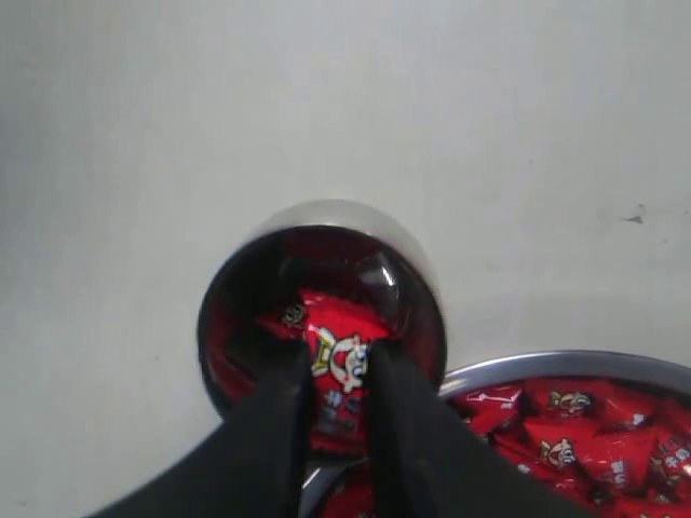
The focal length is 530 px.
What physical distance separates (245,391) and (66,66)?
0.505 ft

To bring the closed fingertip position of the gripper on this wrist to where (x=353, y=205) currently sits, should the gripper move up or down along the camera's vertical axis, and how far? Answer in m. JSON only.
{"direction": "up", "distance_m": 0.044}

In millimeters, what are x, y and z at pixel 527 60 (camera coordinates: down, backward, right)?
(-68, -209, 72)

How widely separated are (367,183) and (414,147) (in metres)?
0.02

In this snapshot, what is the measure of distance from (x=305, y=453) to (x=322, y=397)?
10 mm

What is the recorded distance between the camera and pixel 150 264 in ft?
0.73

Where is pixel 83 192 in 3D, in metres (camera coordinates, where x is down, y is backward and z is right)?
(-0.018, -0.220, -0.107)

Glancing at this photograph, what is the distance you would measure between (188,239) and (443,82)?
121 mm

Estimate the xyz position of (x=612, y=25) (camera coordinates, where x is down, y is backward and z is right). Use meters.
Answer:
(-0.081, -0.206, 0.103)

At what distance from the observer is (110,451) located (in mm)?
230

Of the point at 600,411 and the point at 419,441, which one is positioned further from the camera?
the point at 600,411

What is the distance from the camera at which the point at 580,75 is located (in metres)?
0.21

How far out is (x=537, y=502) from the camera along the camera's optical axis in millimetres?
62

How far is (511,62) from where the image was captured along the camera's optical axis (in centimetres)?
20.9

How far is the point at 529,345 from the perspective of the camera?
0.22 m

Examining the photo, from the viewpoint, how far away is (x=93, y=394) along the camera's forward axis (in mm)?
228

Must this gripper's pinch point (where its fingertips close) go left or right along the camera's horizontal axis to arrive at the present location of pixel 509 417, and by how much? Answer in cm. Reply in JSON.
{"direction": "right", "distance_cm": 6.2}

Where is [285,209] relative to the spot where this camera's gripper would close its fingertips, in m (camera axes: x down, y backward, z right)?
(-0.043, -0.098, -0.023)

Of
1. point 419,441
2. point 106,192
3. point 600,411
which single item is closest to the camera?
point 419,441

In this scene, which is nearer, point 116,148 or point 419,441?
point 419,441

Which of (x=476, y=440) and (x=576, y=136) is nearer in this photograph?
(x=476, y=440)

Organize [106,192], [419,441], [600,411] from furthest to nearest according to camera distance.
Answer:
[106,192] → [600,411] → [419,441]

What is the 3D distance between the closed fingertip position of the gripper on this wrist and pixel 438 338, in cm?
3.3

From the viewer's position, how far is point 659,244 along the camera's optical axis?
8.41 inches

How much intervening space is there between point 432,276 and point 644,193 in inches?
3.51

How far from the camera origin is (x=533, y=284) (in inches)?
8.55

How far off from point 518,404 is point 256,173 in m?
0.14
